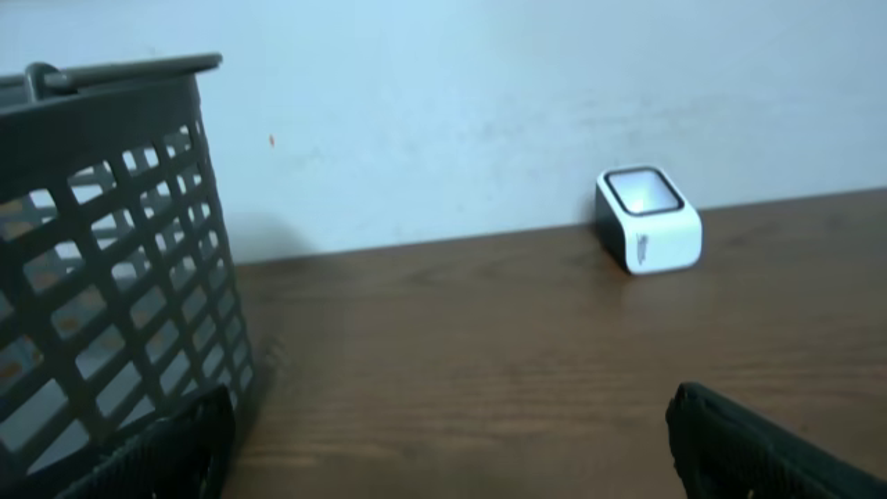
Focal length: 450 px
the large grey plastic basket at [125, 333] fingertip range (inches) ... 7.7
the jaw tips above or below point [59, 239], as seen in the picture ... below
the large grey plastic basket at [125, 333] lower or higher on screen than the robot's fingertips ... higher
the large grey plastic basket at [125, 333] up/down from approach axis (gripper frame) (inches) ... down: 2.3
